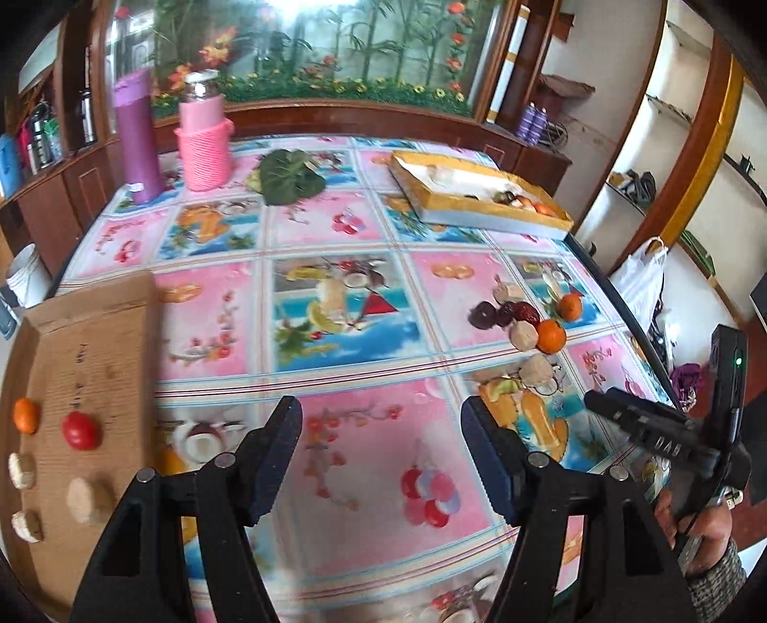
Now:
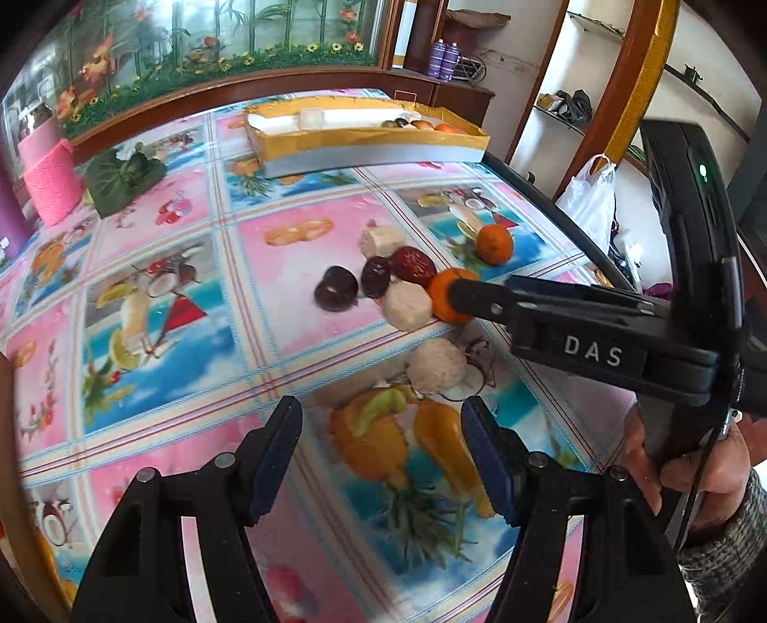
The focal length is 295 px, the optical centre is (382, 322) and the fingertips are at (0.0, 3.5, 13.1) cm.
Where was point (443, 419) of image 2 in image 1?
[535, 402]
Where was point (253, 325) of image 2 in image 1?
[432, 325]
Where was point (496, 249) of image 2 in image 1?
[571, 311]
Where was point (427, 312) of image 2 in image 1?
[535, 342]
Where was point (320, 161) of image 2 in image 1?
[460, 220]
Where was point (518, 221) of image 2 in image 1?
[584, 293]
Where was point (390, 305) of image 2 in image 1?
[518, 333]
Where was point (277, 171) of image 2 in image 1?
[430, 219]
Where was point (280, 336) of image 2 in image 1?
[449, 336]
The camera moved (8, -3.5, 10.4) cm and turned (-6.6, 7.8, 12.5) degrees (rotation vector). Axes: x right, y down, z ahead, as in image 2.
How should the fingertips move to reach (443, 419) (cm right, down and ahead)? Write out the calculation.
Same point in image 1: (535, 402)
Lens distortion: noticeable, but triangulation still works here
Without the rotation = (535, 402) rotated by (6.6, -7.8, -12.5) degrees = (494, 335)
Parallax in y = 335 - 419 = -84 px
Pixels from centre = 335 - 322 = 13 px
Depth = (focal length * move down - pixels from centre * move ahead) / parallax = (295 * (-3.5) - 13 * 10.4) / (-84) = (-1032.5 - 135.2) / (-84) = -1167.7 / (-84) = 13.9 cm
Right of the camera ~ 3.0 cm
Down from the camera ~ 4.8 cm
From the fingertips = (right, down, depth) - fingertips = (3.0, 4.8, 13.9) - (0.0, 3.5, 13.1) = (3.0, 1.3, 0.8) cm
Between the fingers? maybe
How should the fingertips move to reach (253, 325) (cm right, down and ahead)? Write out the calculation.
Same point in image 1: (432, 325)
Lens distortion: small
Without the rotation = (432, 325) rotated by (6.6, -7.8, -12.5) degrees = (388, 285)
Parallax in x = 388 - 253 = 135 px
Pixels from centre = 388 - 382 = 6 px
Depth = (focal length * move right - pixels from centre * move ahead) / parallax = (295 * 8 - 6 * 10.4) / 135 = (2360 - 62.4) / 135 = 2297.6 / 135 = 17.0 cm
Right of the camera ~ -7.9 cm
Down from the camera ~ 0.2 cm
From the fingertips = (right, down, depth) - fingertips = (-7.9, 0.2, 17.0) - (0.0, 3.5, 13.1) = (-7.9, -3.3, 3.9) cm
Between the fingers? no
